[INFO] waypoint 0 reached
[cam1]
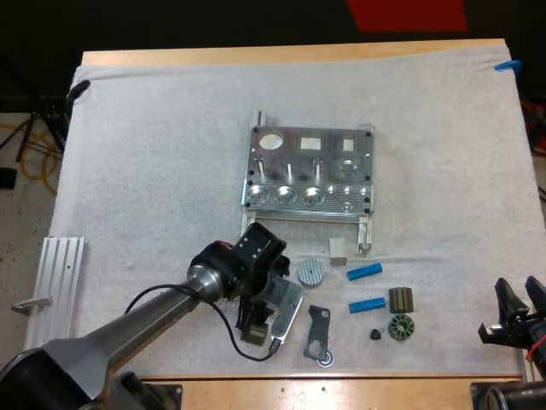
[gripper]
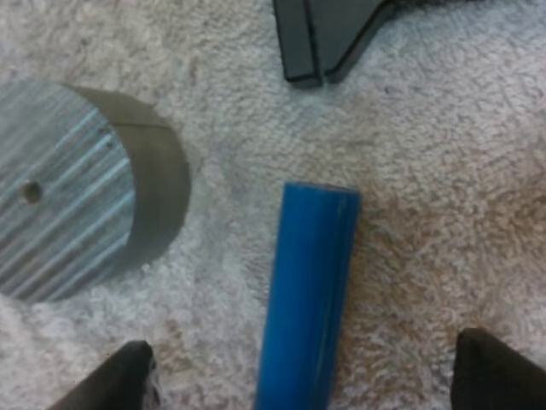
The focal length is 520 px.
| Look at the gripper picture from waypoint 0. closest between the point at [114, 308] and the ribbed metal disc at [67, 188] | the ribbed metal disc at [67, 188] |
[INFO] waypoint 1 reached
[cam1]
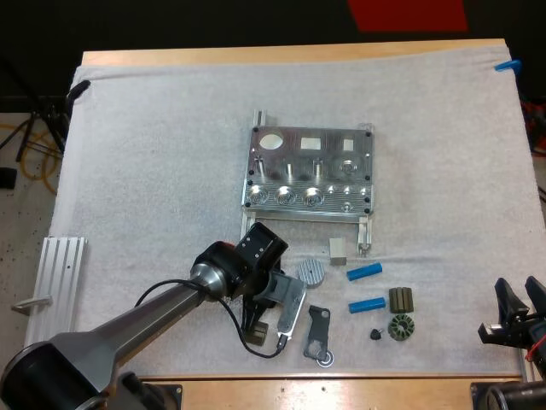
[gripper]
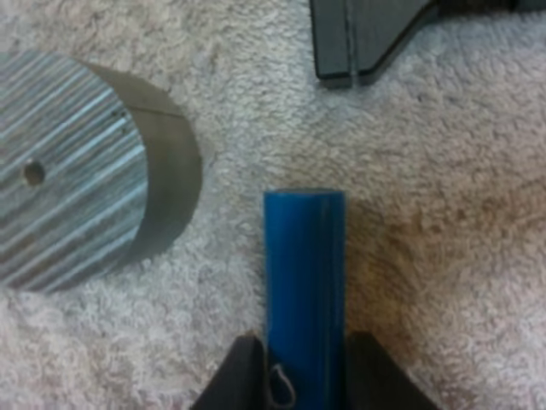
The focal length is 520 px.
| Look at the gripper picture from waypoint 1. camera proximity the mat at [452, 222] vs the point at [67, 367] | the mat at [452, 222] |
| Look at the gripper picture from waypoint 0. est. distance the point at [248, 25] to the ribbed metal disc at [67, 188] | 2 in |
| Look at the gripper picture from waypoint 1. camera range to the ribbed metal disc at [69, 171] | 4 in |
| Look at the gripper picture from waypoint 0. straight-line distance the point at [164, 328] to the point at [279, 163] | 2 in |
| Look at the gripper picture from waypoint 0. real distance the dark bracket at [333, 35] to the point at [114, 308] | 4 in |
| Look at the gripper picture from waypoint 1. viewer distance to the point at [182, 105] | 5 in |
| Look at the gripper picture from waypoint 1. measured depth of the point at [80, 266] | 4 in |
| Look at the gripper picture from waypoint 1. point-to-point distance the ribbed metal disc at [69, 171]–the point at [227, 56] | 2 in |
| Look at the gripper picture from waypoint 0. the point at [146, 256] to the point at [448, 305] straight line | 3 in |
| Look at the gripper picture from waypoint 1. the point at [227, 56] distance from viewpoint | 5 in |
